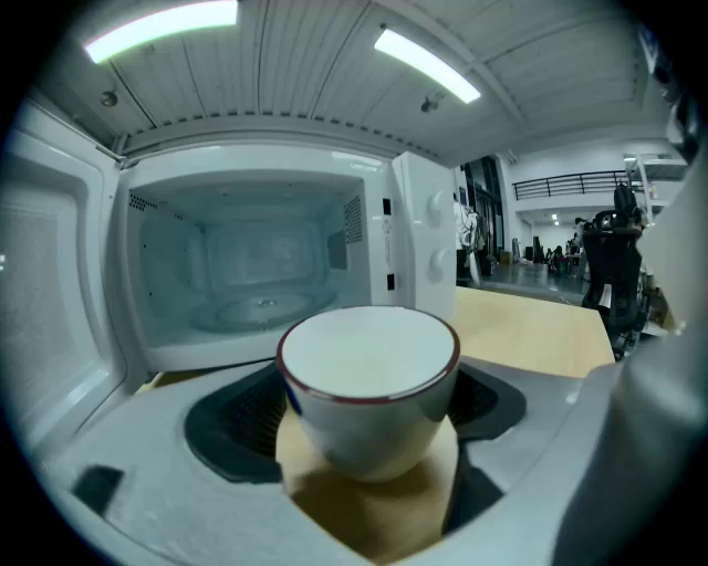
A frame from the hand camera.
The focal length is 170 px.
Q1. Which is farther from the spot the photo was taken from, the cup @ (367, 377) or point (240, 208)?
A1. point (240, 208)

